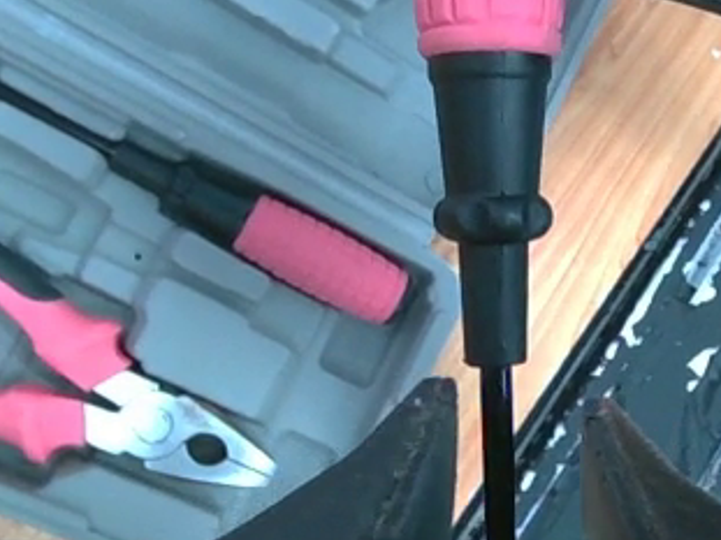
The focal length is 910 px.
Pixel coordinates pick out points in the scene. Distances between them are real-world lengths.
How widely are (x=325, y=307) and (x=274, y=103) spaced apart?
68 mm

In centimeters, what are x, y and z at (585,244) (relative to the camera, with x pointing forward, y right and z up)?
(33.3, 8.4, 1.0)

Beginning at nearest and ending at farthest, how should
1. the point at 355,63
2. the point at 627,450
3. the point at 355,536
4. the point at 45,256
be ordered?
1. the point at 355,536
2. the point at 627,450
3. the point at 45,256
4. the point at 355,63

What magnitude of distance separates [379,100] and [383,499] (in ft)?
0.76

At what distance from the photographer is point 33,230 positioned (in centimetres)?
28.3

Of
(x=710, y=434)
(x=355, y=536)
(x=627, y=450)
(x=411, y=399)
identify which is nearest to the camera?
(x=355, y=536)

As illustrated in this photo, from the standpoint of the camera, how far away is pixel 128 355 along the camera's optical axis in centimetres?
28.1

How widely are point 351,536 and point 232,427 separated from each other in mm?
203

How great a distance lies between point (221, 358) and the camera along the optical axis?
11.16 inches

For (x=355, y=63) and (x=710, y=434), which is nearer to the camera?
(x=355, y=63)

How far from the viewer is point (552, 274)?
0.33 meters

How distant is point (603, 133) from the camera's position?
13.26 inches

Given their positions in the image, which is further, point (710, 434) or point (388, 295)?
point (710, 434)

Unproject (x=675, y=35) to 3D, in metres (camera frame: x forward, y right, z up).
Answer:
(0.346, 0.124, 0.093)

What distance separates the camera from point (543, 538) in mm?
324

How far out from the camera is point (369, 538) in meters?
0.08

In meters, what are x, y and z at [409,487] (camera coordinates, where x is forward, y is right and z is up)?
(0.097, 0.005, -0.023)

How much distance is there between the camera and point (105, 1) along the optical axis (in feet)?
0.96

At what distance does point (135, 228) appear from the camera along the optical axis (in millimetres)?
285

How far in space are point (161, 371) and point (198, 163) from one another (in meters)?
0.06

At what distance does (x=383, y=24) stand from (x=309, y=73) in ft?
0.10

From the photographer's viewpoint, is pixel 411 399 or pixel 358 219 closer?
pixel 411 399

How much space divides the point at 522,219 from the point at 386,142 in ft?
0.65
